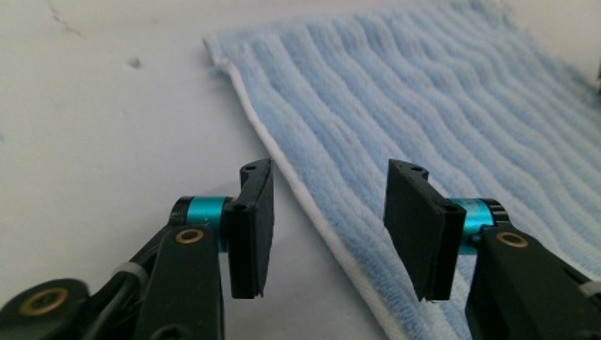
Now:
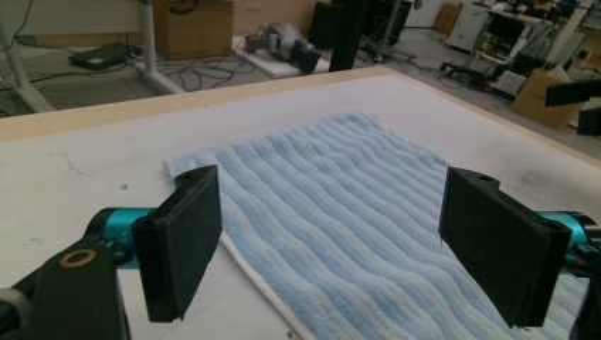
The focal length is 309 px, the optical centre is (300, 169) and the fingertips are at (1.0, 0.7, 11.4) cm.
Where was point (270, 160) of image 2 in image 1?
[360, 58]
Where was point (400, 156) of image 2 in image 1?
[544, 78]
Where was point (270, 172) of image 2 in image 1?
[361, 77]
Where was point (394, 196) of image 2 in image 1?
[537, 139]
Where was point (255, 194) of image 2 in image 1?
[341, 115]
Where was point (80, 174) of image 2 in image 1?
[69, 32]
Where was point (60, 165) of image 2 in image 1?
[40, 11]
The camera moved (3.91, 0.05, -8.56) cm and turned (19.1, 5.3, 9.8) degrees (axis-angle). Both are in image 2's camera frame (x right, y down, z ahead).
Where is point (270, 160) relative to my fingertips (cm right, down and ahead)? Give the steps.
In image 1: (360, 58)
Lens distortion: small
Without the rotation = (360, 58) rotated by (-19.1, -5.3, -9.8) degrees = (318, 160)
Parallax in x = 318 − 270 = 48 px
Pixels from centre = 318 − 300 = 18 px
Depth = (focal length × move right − pixels from centre × move ahead) ÷ parallax = (309 × 3.91 − 18 × (-8.56)) ÷ 48 = (1208.19 − (-154.08)) ÷ 48 = 1362.27 ÷ 48 = 28.4 cm
Right of the camera = (x − centre x) × depth ÷ focal length = (270 − 300) × 28.4 ÷ 309 = -2.8 cm
Down from the camera = (y − centre y) × depth ÷ focal length = (160 − 169) × 28.4 ÷ 309 = -0.8 cm
Offset = (right, down, depth) − fingertips = (-2.8, -0.8, 28.4) − (1.0, 0.7, 11.4) = (-3.8, -1.5, 17.0) cm
Between the fingers? no
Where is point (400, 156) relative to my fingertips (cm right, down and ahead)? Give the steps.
In image 1: (544, 78)
Lens distortion: small
Without the rotation = (544, 78) rotated by (-19.1, -5.3, -9.8) degrees = (481, 152)
Parallax in x = 481 − 400 = 81 px
Pixels from centre = 481 − 300 = 181 px
Depth = (focal length × move right − pixels from centre × move ahead) ÷ parallax = (309 × 3.91 − 181 × (-8.56)) ÷ 81 = (1208.19 − (-1549.36)) ÷ 81 = 2757.55 ÷ 81 = 34.0 cm
Right of the camera = (x − centre x) × depth ÷ focal length = (400 − 300) × 34.0 ÷ 309 = 11.0 cm
Down from the camera = (y − centre y) × depth ÷ focal length = (156 − 169) × 34.0 ÷ 309 = -1.4 cm
Offset = (right, down, depth) − fingertips = (11.0, -1.4, 34.0) − (1.0, 0.7, 11.4) = (10.0, -2.1, 22.6) cm
Between the fingers? no
